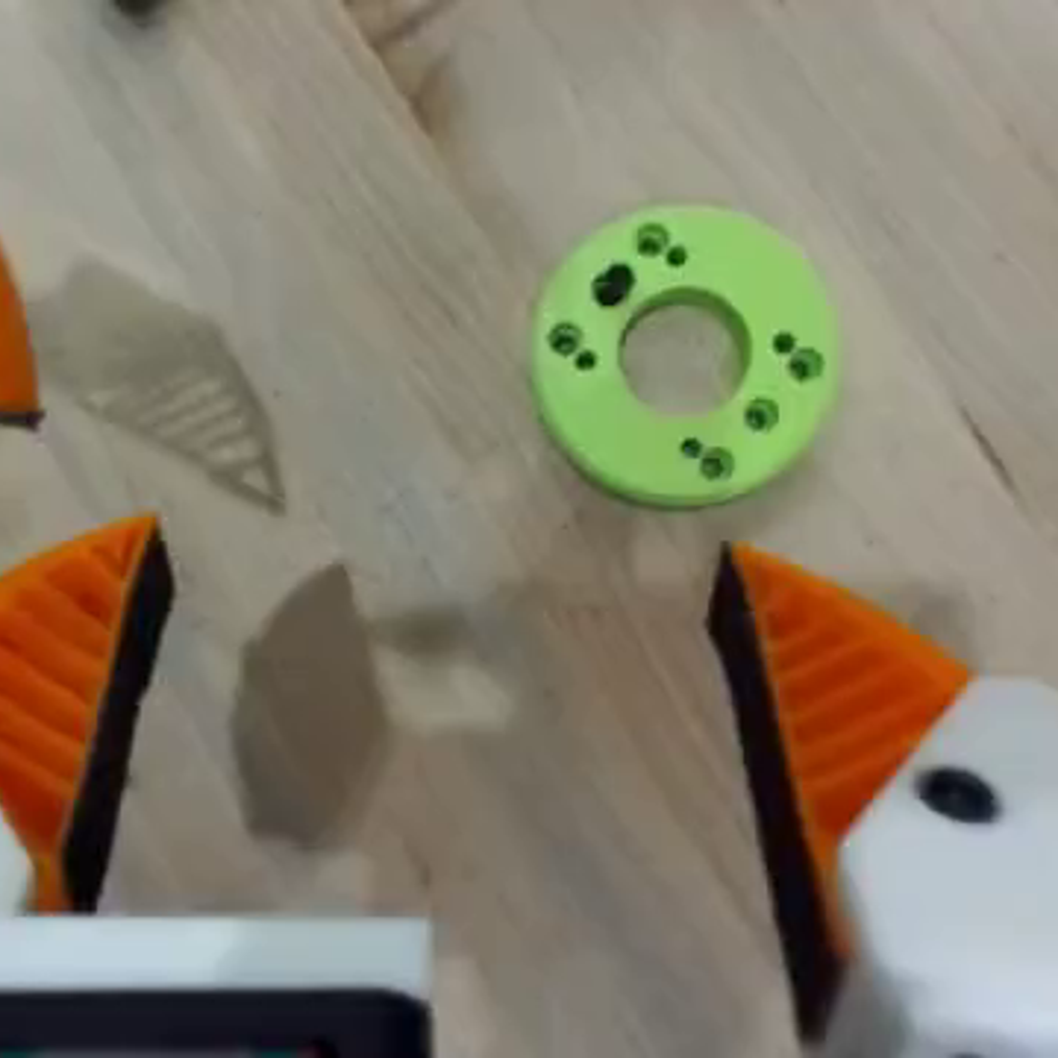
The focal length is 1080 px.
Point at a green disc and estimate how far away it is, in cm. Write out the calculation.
Position in the image: (686, 254)
Edges: (533, 357), (839, 357)
Size in pixels = 839 - 533 = 306 px
True size ~ 8.7 cm
Distance from the camera = focal length * true size / size in pixels = 1080 * 8.7 / 306 = 30.7 cm
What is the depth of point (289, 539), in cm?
33.9
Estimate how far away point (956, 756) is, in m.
0.148
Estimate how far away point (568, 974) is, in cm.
31.8
